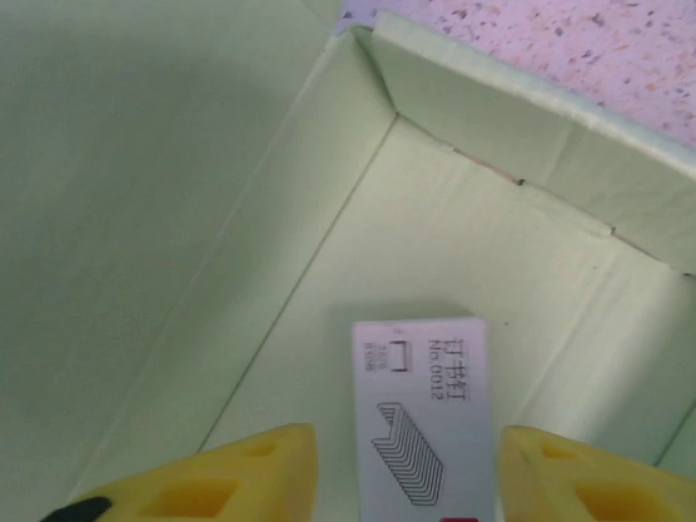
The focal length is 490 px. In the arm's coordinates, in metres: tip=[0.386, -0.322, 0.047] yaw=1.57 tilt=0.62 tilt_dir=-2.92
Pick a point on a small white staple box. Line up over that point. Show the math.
Small white staple box: at (426, 433)
Going straight down, the gripper lands at: (418, 434)
Gap right in the image ≈ 0.002 m
Gap up in the image ≈ 0.000 m
Image right, in the arm's axes = (cos(yaw), sin(yaw)) = (cos(1.57), sin(1.57)) = (0.001, 1.000)
Image up, in the arm's axes = (-sin(yaw), cos(yaw)) = (-1.000, 0.001)
Move = gap right · image right + gap up · image up = 0.002 · (0.001, 1.000) + 0.000 · (-1.000, 0.001) = (0.000, 0.002) m
Goal = tip + move = (0.386, -0.322) + (0.000, 0.002) = (0.386, -0.320) m
Length of the move = √(0.000² + 0.002²) = 0.002 m
Lined up before moving (within 0.02 m)? 0.002 < 0.02, so yes
